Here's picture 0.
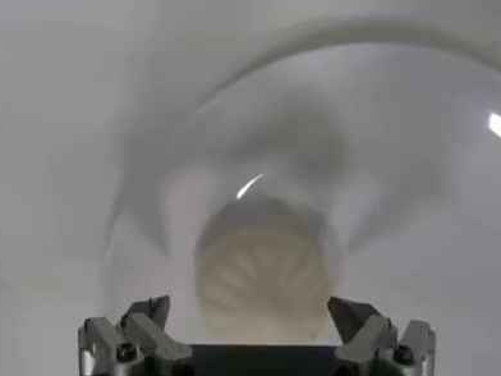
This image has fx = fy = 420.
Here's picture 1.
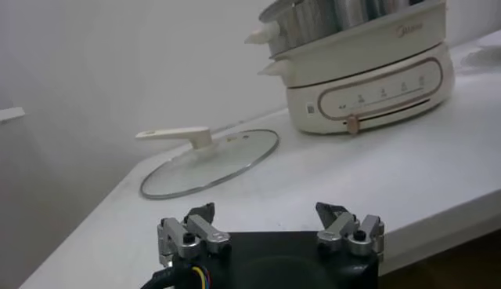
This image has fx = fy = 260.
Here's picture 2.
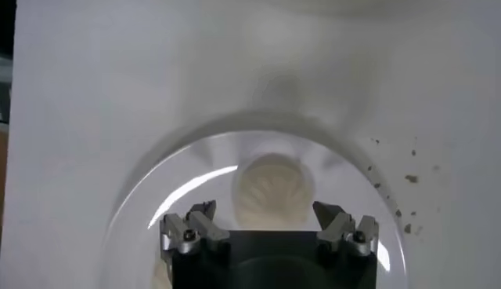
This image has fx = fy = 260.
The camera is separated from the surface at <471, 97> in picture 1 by 38cm.
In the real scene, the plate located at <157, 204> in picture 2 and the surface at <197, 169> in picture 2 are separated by 5cm, point to point.
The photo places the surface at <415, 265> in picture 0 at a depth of 27cm.
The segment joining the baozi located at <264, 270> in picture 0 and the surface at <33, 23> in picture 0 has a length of 21cm.
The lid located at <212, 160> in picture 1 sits 49cm from the camera.
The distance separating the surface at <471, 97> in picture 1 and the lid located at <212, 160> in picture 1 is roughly 43cm.
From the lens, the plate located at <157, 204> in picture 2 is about 26cm away.
